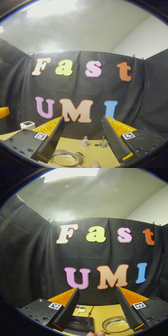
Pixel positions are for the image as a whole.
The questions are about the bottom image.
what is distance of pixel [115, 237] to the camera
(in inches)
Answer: About 29.9 inches
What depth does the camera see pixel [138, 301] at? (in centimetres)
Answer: About 6.0 centimetres
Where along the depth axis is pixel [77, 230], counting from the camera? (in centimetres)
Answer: About 88.9 centimetres
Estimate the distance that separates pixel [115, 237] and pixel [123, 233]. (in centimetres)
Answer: About 13.1 centimetres
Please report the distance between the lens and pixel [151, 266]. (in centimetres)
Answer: About 60.8 centimetres
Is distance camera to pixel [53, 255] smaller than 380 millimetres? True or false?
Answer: False
